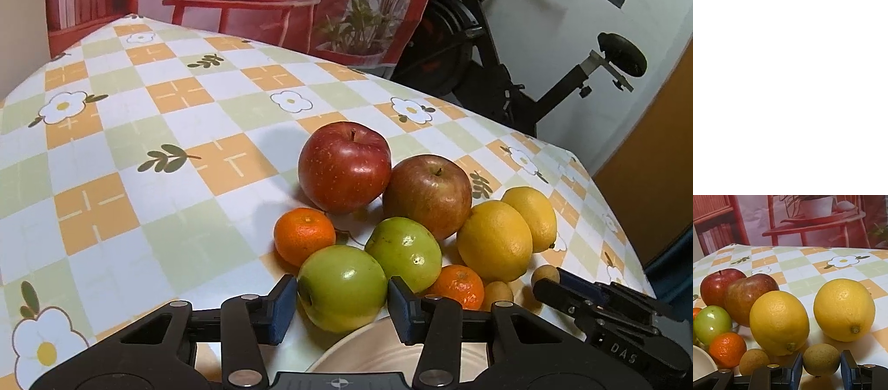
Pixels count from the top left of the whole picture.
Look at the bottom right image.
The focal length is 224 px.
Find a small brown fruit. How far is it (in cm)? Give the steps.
Pixel: (821, 359)
Edges: (821, 343), (821, 376)
Apparent size = 376 - 343 = 33 px
Actual size ~ 2.2 cm
Depth = focal length * actual size / apparent size = 224 * 2.2 / 33 = 14.9 cm
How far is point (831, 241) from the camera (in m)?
0.976
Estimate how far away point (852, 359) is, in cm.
12.1
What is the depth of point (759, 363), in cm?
17.6
